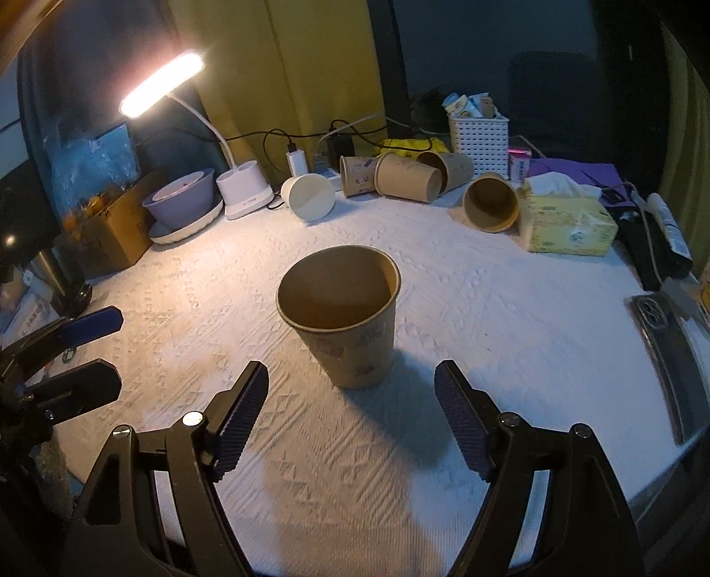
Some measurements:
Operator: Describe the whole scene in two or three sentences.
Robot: A brown cup stands upright on a table covered with a white patterned cloth, with the black jaws of a gripper in front of it. Behind it are several cups lying on their sides, a lit desk lamp, a tissue box, a white basket and some cables. A yellow curtain and dark window-like panels are in the background.
Operator: How far does the point at (214,430) lie from the point of view of this shot?
Robot: Roughly 68 mm
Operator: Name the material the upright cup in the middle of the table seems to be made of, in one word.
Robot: Paper
Operator: Checking: how far is the white cup at pixel (311,195) from the point at (364,94)?
Robot: Roughly 233 mm
Operator: What is the depth value of the white basket at pixel (479,138)?
Robot: Roughly 370 mm
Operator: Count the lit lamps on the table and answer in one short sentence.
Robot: There is one lit lamp on the table.
